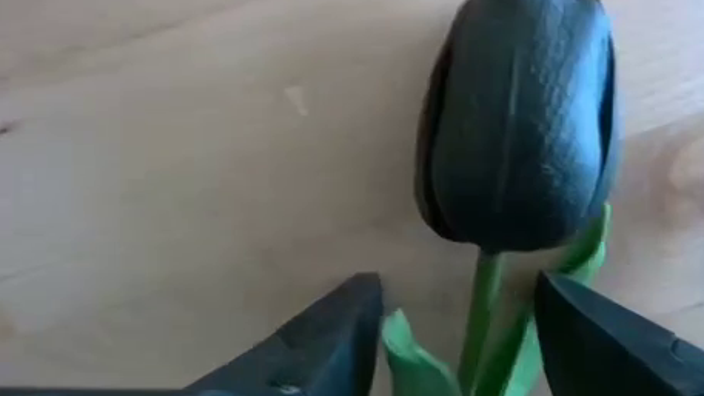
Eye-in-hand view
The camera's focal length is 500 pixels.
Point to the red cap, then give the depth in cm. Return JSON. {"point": null, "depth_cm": null}
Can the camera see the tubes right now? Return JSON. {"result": false}
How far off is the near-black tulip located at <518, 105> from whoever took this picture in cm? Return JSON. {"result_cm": 6.7}
